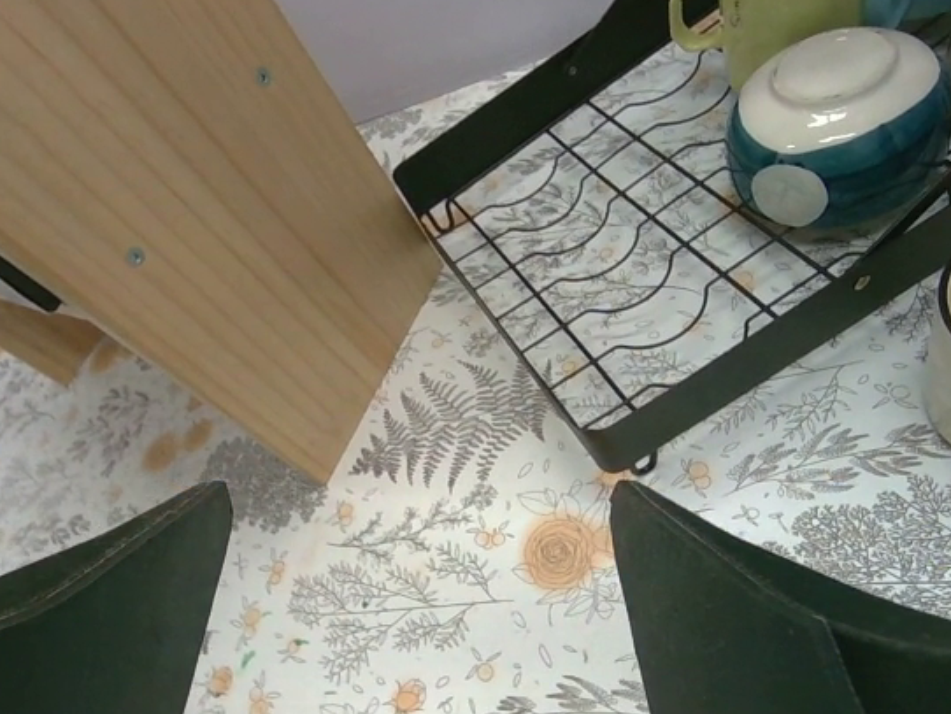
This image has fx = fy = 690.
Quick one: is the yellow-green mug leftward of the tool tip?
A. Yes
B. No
B. No

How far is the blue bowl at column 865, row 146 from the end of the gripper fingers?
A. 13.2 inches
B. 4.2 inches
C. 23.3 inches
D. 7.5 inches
A. 13.2 inches

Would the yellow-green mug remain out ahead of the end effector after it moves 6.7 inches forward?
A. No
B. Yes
B. Yes

